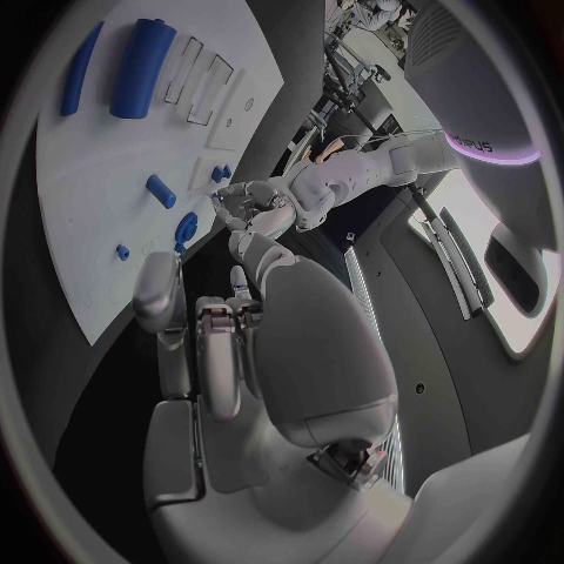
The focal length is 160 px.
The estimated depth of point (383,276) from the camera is 195.3 cm.
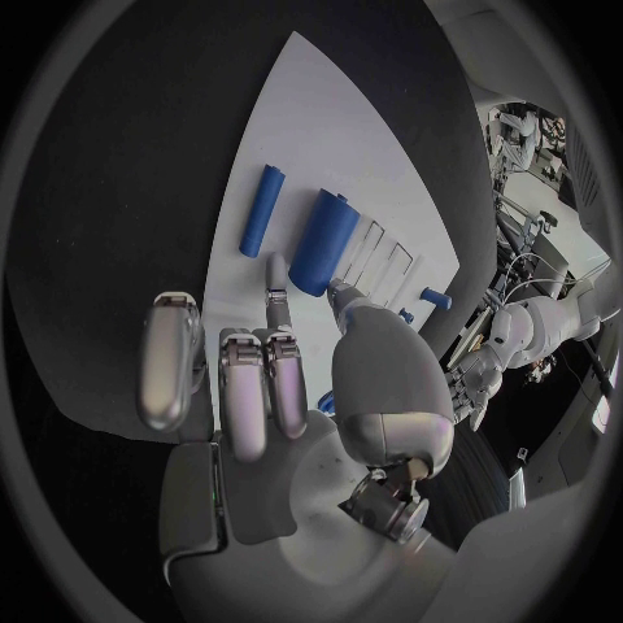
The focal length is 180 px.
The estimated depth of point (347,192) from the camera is 12.8 cm.
